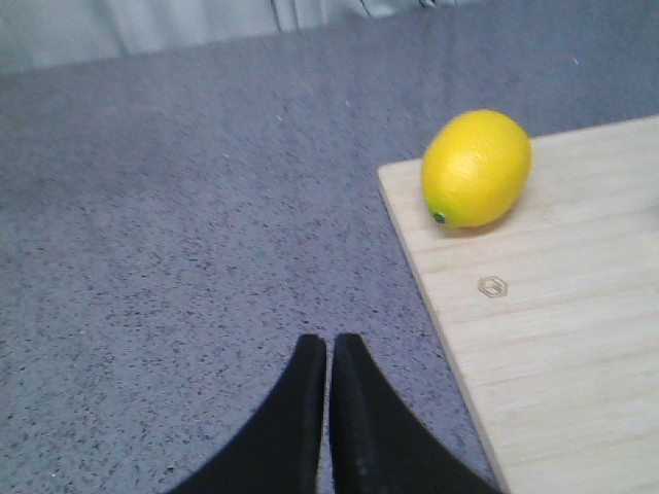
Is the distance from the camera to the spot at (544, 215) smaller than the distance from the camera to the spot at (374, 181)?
Yes
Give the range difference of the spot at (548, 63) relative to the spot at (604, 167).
159 mm
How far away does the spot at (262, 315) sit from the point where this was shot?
336 mm
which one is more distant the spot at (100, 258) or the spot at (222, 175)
The spot at (222, 175)
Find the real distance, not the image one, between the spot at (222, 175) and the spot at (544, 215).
266 mm
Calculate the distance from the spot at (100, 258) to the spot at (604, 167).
389 mm
